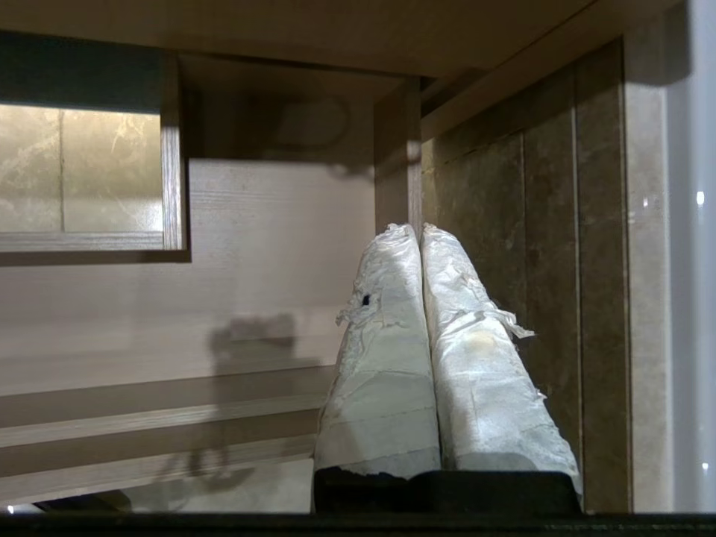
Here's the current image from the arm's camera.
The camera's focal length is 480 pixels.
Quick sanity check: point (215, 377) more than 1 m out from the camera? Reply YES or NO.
NO
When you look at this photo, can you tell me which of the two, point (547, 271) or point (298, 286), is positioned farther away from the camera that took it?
point (298, 286)
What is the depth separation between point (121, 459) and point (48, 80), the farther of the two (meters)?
0.140 m
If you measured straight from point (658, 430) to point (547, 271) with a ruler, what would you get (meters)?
0.187 m
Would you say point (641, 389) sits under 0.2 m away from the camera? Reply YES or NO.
NO
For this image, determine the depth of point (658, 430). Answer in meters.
0.428 m
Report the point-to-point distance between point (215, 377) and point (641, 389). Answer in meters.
0.470 m
